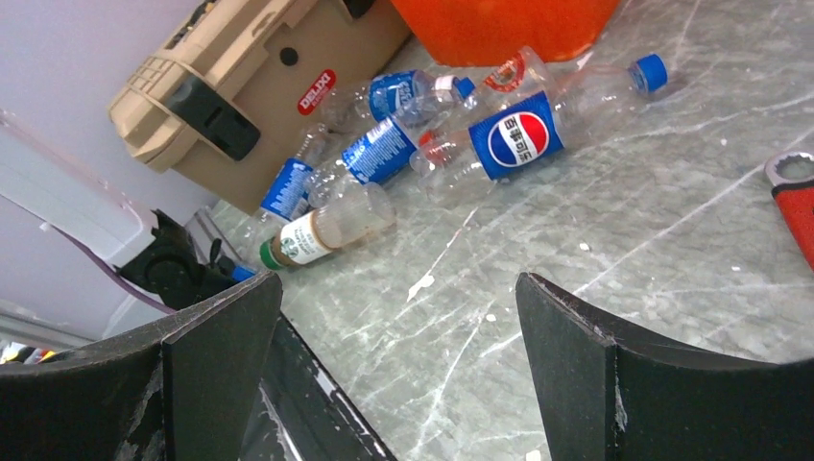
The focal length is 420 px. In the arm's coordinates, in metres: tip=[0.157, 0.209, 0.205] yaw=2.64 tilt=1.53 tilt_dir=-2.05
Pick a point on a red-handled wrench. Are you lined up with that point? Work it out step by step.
Red-handled wrench: pixel (792, 191)
Going straight down, the gripper lands at: (561, 407)
Gap right in the picture ≈ 0.176 m
Gap up in the picture ≈ 0.104 m
Picture right, in the arm's axes = (cos(yaw), sin(yaw)) = (cos(2.64), sin(2.64)) = (-0.877, 0.481)
Picture up, in the arm's axes = (-sin(yaw), cos(yaw)) = (-0.481, -0.877)
Move = gap right × picture right + gap up × picture up = 0.176 × (-0.877, 0.481) + 0.104 × (-0.481, -0.877) = (-0.204, -0.007) m
Target = tip + move = (0.157, 0.209) + (-0.204, -0.007) = (-0.047, 0.202) m
Length of the move = √((-0.204)² + (-0.007)²) = 0.204 m
Lined up (within 0.02 m)? 0.204 ≥ 0.02, so no
